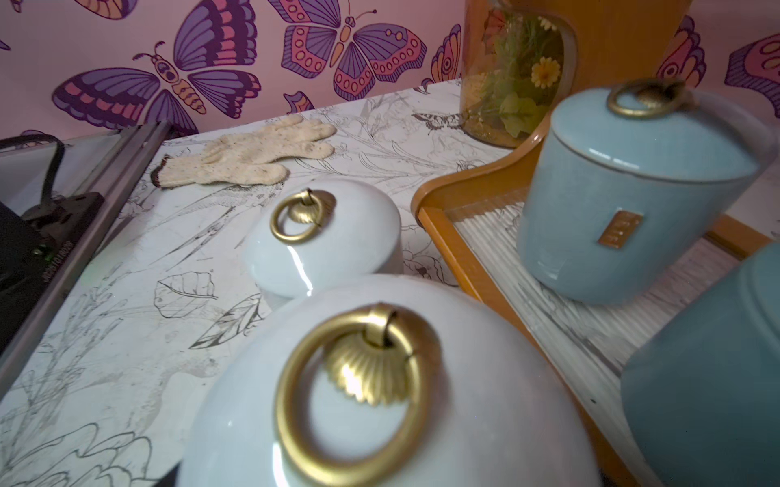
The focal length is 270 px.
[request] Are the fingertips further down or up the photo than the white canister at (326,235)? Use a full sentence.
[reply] In the photo, the fingertips appear further down.
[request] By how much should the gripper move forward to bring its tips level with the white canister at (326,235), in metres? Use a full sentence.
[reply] Along where the gripper points, the separation between its tips and the white canister at (326,235) is 0.039m.
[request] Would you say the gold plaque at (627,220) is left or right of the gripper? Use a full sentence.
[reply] The side of the gripper that the gold plaque at (627,220) is on is the right.
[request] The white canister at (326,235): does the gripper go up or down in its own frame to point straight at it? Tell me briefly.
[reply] It's up in the gripper's frame.
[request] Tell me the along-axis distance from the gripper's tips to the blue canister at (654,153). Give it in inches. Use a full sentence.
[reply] The along-axis distance from the fingertips to the blue canister at (654,153) works out to 1.9in.
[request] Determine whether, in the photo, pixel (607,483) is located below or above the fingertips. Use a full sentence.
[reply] In the photo, pixel (607,483) is below the fingertips.
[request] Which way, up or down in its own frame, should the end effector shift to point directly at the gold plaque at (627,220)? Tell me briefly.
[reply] Move up.
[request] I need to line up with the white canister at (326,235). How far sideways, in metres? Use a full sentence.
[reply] The lateral shift required before the jaws line up with the white canister at (326,235) is 0.024m left.
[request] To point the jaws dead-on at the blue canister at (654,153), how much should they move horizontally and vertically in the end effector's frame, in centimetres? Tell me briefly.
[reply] It's 10.6cm right and 6.8cm up.
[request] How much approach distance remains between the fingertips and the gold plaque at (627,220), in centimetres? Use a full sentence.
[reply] Along where the gripper points, the separation between its tips and the gold plaque at (627,220) is 4.9cm.
